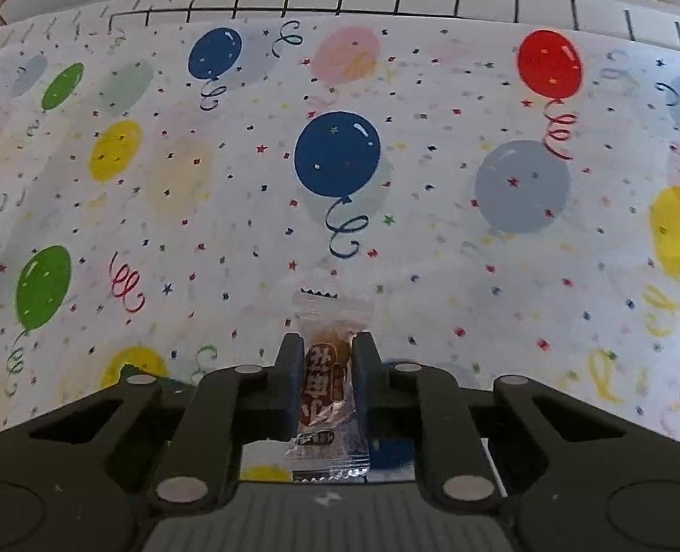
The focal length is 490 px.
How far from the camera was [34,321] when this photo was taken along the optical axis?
0.23 meters

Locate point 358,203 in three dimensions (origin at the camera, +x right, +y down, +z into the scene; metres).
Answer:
(0.009, -0.033, 0.219)

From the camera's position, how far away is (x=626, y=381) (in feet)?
0.54

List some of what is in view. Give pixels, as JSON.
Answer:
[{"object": "small clear-wrapped brown candy", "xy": [328, 382]}]

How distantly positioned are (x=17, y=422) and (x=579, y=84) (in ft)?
1.12

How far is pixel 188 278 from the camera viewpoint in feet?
0.72

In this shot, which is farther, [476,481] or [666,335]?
[666,335]

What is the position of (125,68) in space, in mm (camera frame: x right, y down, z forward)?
(-150, -143, 294)

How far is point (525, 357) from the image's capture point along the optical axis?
0.587 ft

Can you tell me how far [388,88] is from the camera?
0.792ft

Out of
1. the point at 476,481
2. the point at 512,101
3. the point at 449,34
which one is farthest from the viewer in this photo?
the point at 449,34

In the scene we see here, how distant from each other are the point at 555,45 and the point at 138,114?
9.90 inches

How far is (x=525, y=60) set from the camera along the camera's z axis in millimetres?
232

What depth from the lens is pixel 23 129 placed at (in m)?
0.30

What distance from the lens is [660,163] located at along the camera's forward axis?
196mm

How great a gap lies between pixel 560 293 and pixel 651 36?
0.18 m

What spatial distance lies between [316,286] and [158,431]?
0.13m

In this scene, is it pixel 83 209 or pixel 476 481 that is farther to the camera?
pixel 83 209
